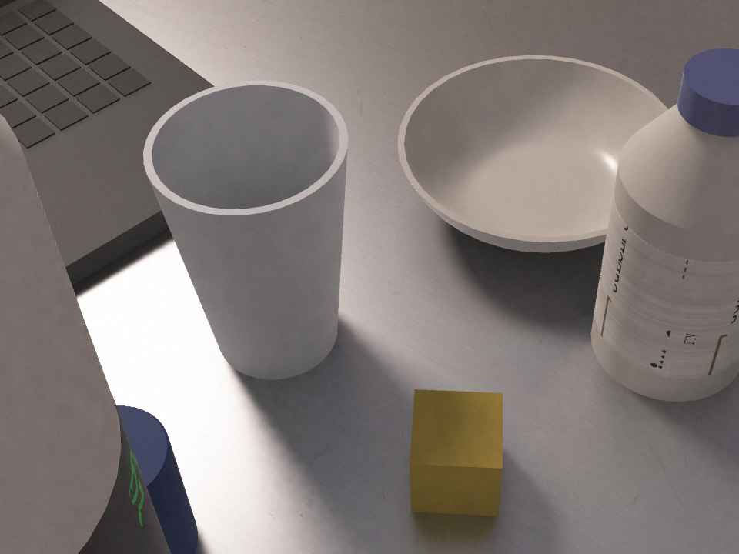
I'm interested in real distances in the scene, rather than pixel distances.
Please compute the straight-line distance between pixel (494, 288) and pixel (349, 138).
4.8 inches

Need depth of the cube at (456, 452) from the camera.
15.1 inches

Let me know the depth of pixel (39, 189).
20.4 inches

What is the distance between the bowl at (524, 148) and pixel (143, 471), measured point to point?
10.4 inches

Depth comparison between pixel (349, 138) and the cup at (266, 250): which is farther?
Pixel (349, 138)

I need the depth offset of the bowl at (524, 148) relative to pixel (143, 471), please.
7.1 inches

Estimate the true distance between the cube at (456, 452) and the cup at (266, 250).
3.8 inches

